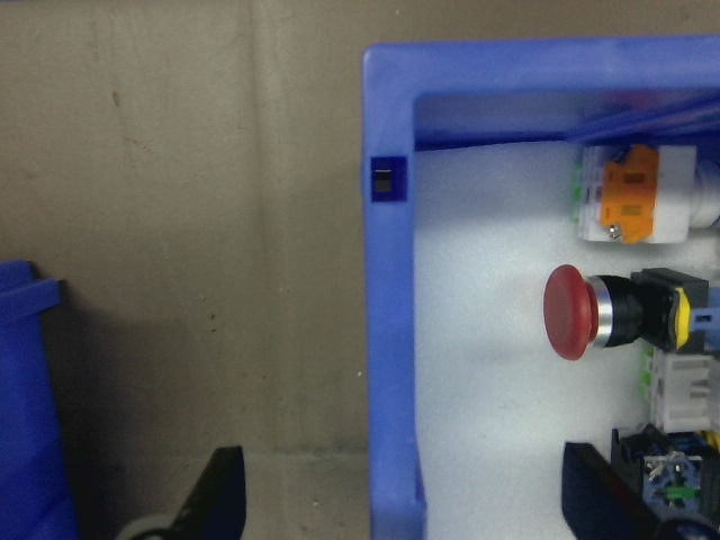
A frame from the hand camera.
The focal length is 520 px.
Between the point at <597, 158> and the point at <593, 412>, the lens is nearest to the point at <597, 158>.
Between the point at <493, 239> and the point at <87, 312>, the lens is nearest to the point at <493, 239>.
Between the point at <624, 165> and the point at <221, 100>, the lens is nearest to the point at <624, 165>.
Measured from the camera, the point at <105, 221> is 255 mm away.
